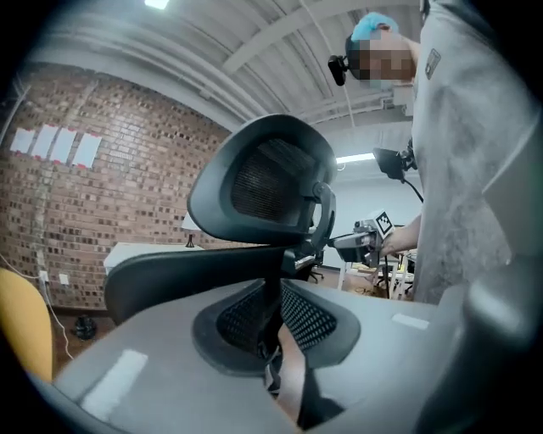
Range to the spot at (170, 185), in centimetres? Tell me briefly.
From the lens, the spot at (170, 185) is about 107.5 centimetres away.

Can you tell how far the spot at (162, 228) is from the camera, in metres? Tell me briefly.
From the viewpoint of this photo, the spot at (162, 228) is 1.024 metres away.

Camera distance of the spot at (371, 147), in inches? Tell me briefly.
The camera is separated from the spot at (371, 147) by 84.5 inches.

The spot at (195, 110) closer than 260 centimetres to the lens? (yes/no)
yes

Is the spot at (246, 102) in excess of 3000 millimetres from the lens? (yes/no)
no

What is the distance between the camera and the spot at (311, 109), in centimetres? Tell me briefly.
From the lens, the spot at (311, 109) is about 155.4 centimetres away.

